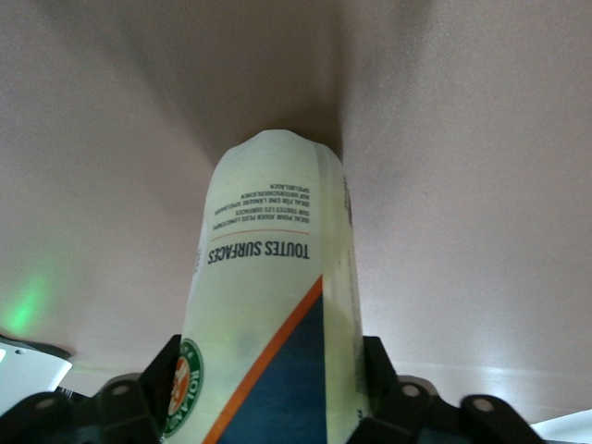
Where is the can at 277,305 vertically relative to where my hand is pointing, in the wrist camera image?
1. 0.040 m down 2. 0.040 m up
2

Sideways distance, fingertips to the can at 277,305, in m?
0.004 m right

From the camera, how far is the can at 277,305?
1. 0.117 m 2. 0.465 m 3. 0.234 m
1

